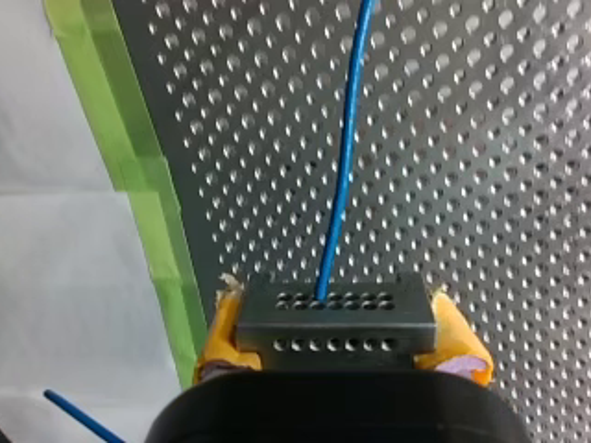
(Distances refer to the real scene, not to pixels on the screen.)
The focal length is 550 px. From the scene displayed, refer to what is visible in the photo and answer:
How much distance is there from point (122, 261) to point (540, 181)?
0.35m

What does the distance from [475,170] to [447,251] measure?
0.225ft

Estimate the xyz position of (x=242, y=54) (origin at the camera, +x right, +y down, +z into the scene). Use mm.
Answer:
(-36, -114, 386)

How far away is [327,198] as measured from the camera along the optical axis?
1.387ft

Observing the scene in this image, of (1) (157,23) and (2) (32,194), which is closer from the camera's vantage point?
(1) (157,23)

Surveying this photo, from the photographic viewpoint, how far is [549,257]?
1.339ft

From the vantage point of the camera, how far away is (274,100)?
39.7 cm

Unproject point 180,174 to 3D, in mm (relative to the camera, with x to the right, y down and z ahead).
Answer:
(-89, -36, 439)

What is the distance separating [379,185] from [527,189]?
105 millimetres

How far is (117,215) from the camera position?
0.47 meters

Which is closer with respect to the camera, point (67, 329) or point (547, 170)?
point (547, 170)

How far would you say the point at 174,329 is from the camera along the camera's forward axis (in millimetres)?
514

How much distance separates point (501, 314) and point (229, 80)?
0.907 feet

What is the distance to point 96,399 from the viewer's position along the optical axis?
0.59m

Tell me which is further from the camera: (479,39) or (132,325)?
(132,325)

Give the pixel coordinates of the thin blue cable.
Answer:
(346,157)

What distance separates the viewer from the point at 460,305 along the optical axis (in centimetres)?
44.1

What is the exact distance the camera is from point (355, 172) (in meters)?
0.41
